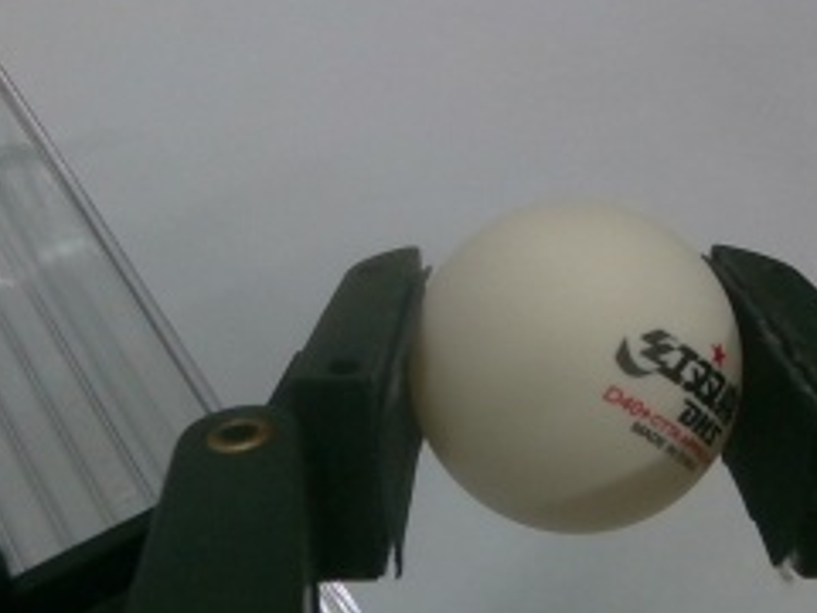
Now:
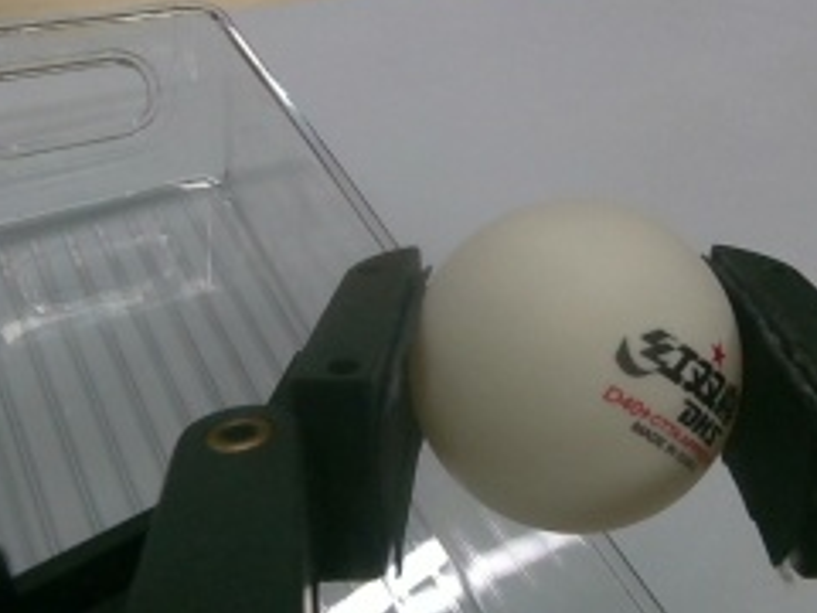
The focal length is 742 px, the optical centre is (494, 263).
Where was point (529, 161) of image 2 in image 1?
[364, 123]
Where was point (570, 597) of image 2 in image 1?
out of view
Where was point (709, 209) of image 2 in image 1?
[565, 167]
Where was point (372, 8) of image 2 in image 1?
out of view
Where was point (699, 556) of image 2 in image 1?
[532, 557]
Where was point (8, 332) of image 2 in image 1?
out of view
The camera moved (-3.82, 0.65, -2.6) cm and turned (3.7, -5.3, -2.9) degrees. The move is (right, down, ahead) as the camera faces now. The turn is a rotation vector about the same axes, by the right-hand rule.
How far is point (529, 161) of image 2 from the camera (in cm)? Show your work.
In image 1: (364, 123)
Lens distortion: small
With the camera's turn undone = (364, 123) rotated by (-3.7, 5.3, 2.9) degrees = (441, 169)
Disparity in x = 441 - 529 = -88 px
Pixels from centre = 441 - 494 = -53 px
Depth = (focal length * move right - pixels from centre * move ahead) / disparity = (742 * (-3.82) - (-53) * (-2.6)) / (-88) = (-2834.44 - 137.8) / (-88) = -2972.24 / (-88) = 33.8 cm
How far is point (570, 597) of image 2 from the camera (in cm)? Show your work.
In image 1: out of view, so can't triangulate
Estimated depth ~ 20.9 cm
